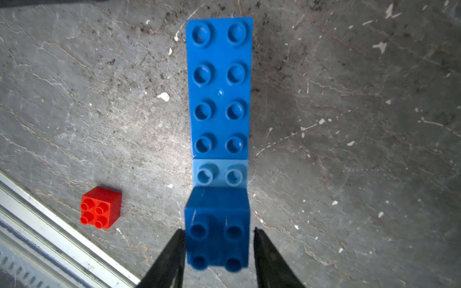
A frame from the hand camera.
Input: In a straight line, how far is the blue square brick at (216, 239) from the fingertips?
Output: 1.5 cm
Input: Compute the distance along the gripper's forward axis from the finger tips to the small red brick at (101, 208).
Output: 5.8 cm
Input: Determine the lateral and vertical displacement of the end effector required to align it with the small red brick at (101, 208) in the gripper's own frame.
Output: Left 12.6 cm / down 4.1 cm
